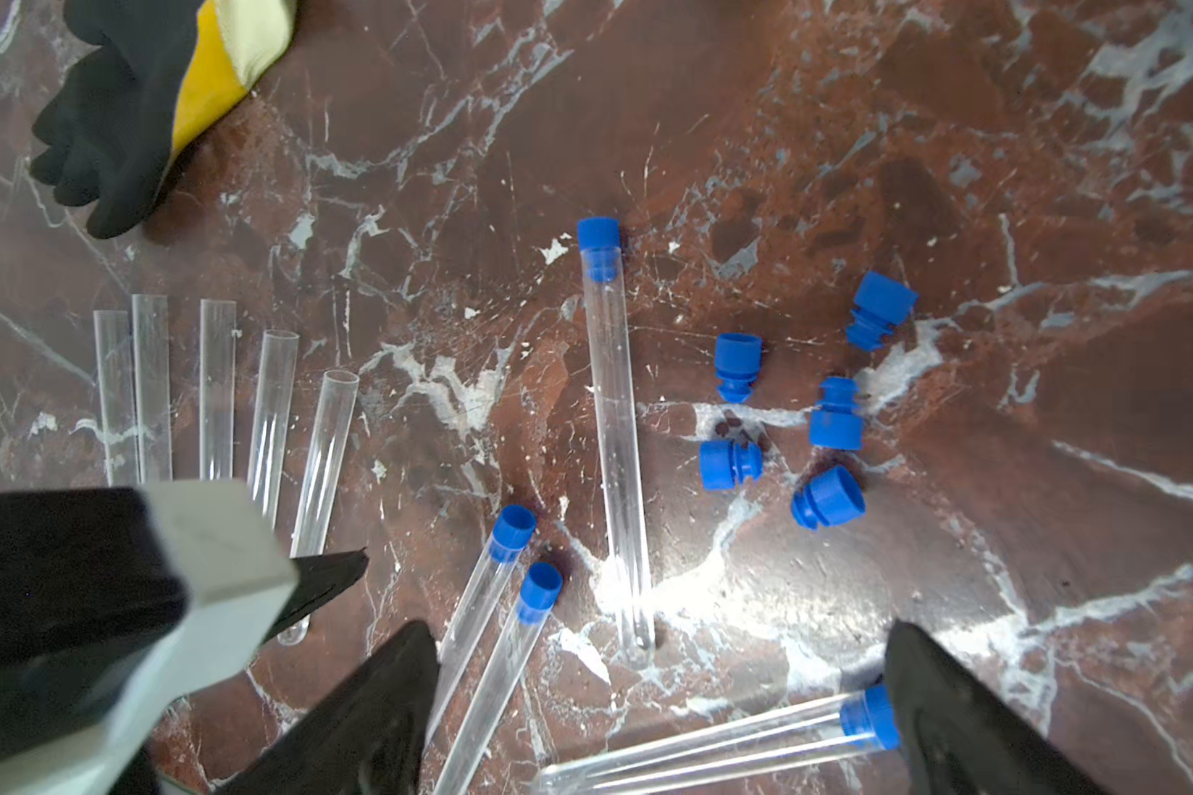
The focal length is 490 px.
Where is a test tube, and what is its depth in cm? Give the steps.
Location: (607, 319)
Edge pixels: (598, 218), (636, 667)
Span in the image = √((636 - 598)² + (667 - 218)²) = 451 px
Physical span ≈ 16.5 cm
Depth = focal length · physical span / span in the image = 490 · 16.5 / 451 = 17.9 cm
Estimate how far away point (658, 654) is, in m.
0.194
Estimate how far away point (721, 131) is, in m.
0.172
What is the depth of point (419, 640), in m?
0.089
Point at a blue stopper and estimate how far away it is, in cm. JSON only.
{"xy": [886, 301], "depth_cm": 14.3}
